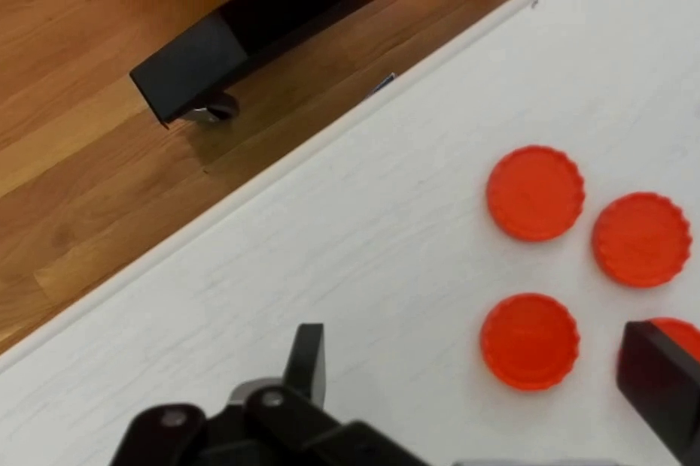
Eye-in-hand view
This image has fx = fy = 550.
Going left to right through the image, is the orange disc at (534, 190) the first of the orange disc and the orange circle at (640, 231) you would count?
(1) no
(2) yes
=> 2
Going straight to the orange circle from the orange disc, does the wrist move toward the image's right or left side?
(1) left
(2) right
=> 2
